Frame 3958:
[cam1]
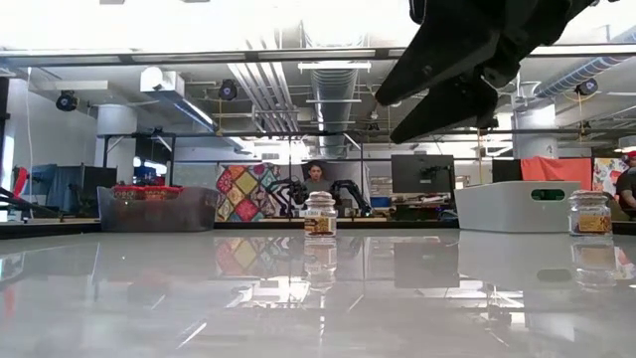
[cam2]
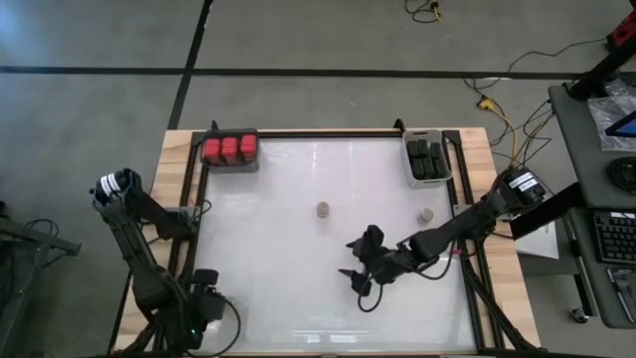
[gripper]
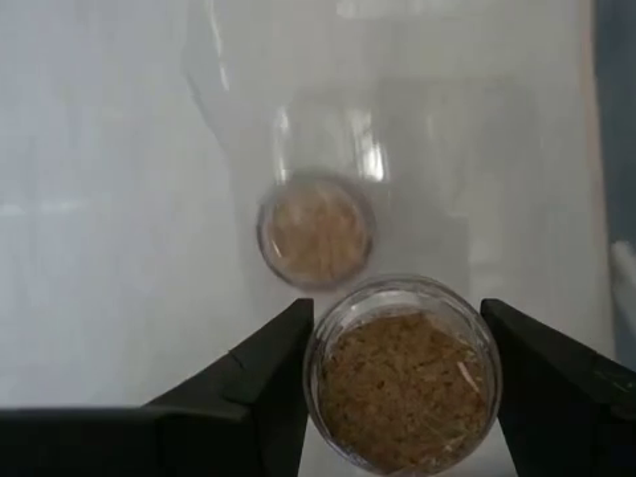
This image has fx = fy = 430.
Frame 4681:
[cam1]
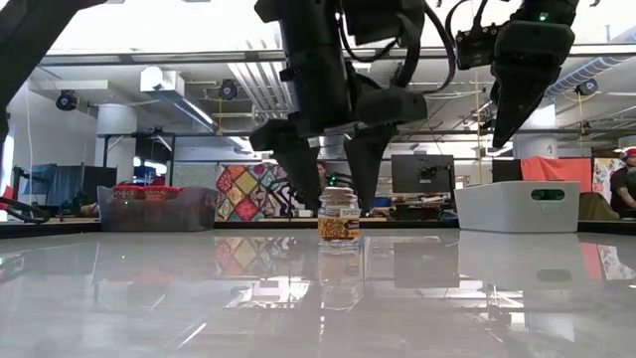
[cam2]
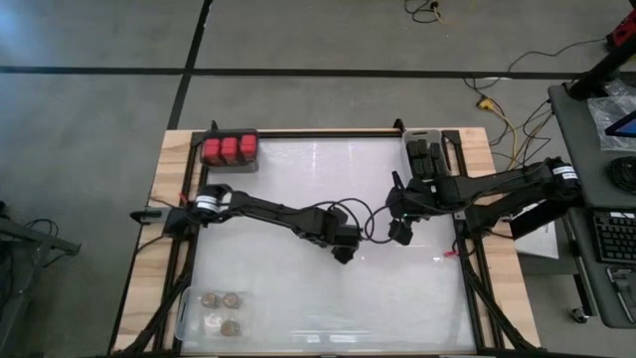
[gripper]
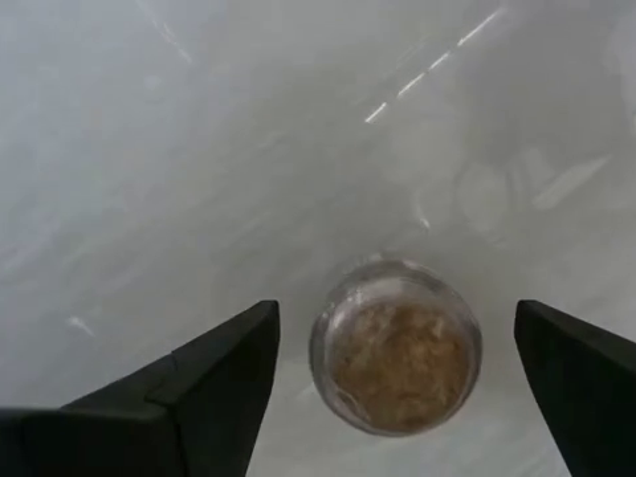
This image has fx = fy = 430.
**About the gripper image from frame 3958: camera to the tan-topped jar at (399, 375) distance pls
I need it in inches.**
2.9

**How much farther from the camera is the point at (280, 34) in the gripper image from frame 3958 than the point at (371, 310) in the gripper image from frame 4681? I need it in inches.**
3.6

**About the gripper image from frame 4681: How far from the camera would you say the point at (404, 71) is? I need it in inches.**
5.2

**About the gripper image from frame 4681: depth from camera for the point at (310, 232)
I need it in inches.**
5.5

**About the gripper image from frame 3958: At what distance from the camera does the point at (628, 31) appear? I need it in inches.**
6.9

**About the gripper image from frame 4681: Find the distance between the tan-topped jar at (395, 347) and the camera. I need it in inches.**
3.6

